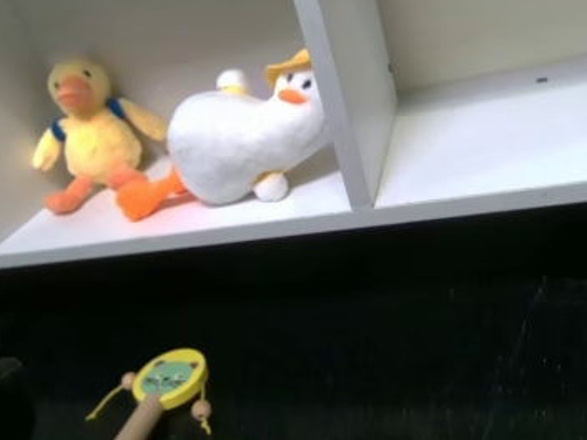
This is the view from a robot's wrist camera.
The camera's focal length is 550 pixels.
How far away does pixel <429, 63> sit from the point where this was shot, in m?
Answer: That's 0.458m.
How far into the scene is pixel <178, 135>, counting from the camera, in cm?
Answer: Somewhere near 36.2cm.
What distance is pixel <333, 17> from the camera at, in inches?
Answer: Roughly 11.4in.
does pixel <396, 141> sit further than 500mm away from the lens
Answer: nope
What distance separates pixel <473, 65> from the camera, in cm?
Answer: Maybe 45.2cm.
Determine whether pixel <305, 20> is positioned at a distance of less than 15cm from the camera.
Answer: nope
